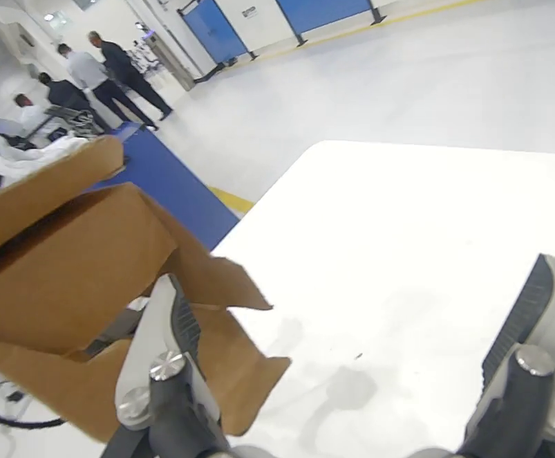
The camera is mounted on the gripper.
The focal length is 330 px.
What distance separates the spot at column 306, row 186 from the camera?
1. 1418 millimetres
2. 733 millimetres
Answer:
2. 733 millimetres
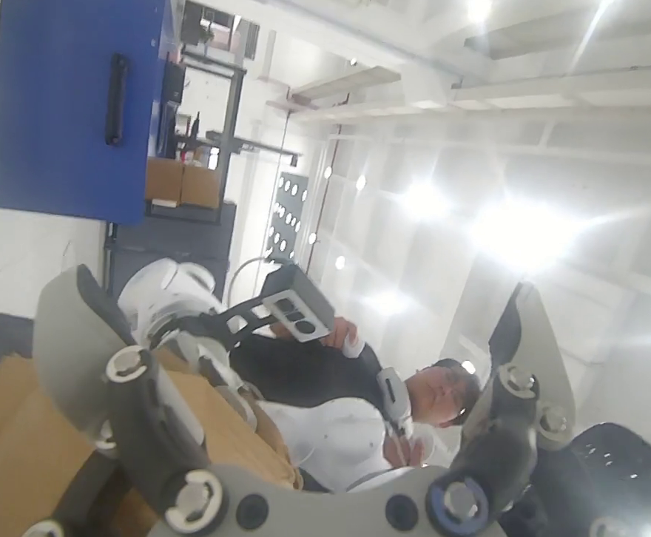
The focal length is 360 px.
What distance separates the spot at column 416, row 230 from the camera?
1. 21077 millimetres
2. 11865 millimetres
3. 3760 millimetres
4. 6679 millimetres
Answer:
4. 6679 millimetres
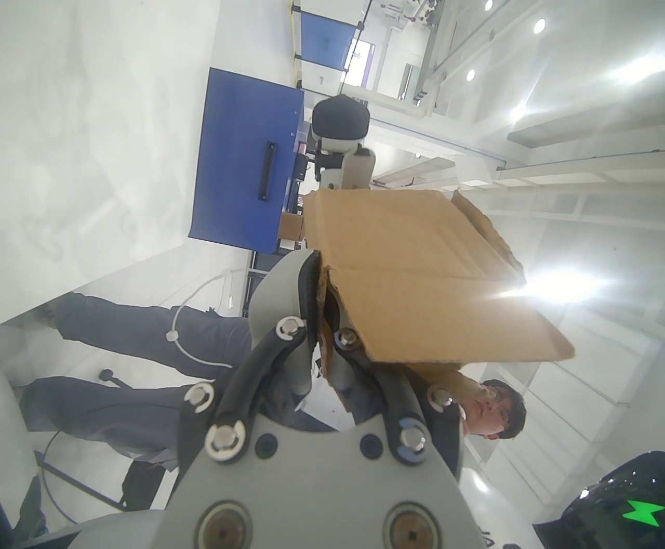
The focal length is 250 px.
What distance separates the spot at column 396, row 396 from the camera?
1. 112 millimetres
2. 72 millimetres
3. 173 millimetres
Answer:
2. 72 millimetres
